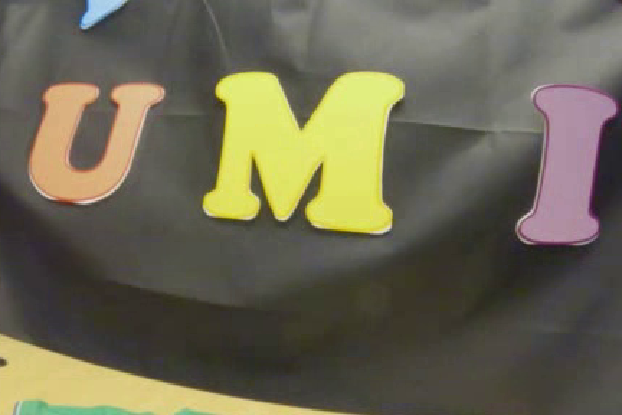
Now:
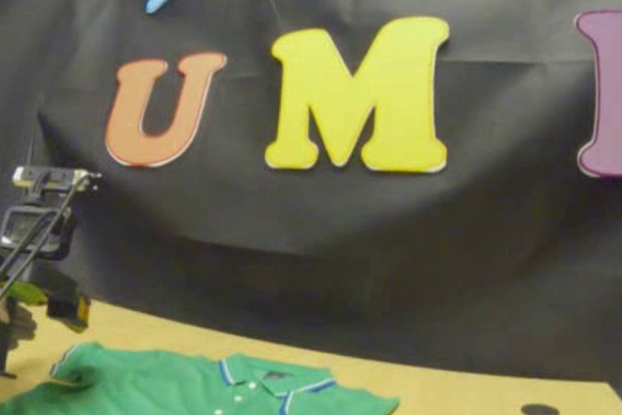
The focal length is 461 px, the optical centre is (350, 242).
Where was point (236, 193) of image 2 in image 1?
[170, 239]
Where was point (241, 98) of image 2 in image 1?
[178, 138]
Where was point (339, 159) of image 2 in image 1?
[281, 213]
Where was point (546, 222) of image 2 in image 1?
[481, 283]
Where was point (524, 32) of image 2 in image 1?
[478, 96]
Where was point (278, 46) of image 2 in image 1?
[223, 86]
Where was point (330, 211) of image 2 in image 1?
[268, 264]
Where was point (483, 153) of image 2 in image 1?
[427, 218]
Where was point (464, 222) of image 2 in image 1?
[403, 281]
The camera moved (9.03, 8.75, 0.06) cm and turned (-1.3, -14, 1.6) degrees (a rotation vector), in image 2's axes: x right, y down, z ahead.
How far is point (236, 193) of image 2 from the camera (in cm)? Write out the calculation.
In image 1: (170, 239)
Lens distortion: too large to triangulate
Depth ≈ 83.9 cm
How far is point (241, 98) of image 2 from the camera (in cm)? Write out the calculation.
In image 1: (178, 138)
Lens distortion: too large to triangulate
Depth ≈ 84.6 cm
